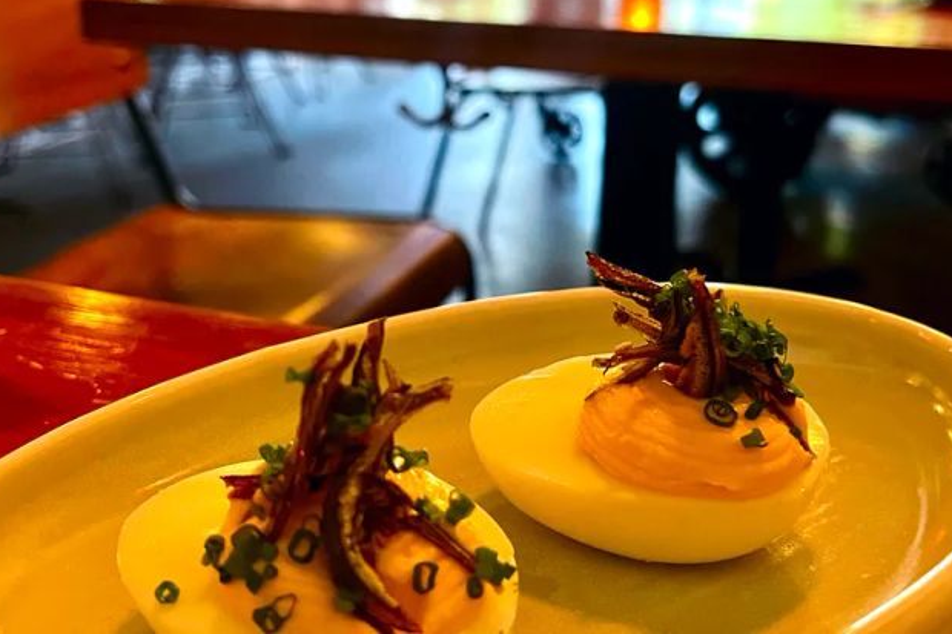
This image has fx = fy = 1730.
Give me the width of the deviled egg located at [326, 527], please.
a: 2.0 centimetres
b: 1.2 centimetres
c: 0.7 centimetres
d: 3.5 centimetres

d

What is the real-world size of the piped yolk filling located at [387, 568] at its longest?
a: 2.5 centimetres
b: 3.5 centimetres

b

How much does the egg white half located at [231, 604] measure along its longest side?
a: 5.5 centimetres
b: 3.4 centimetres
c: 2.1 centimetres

a

